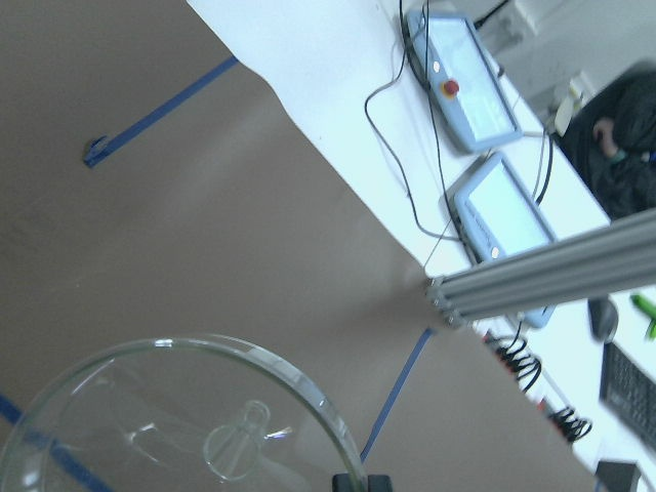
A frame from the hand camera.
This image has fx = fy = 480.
**Question:** Guess how far point 66,121 is from the lens. Use cm. Number only.
**Answer:** 42.4

**Question:** Guess how far point 338,21 is from the lens. Use cm. Number only.
**Answer:** 84.8

**Question:** Guess how far point 321,353 is from the lens. Use cm. Number only.
**Answer:** 50.5

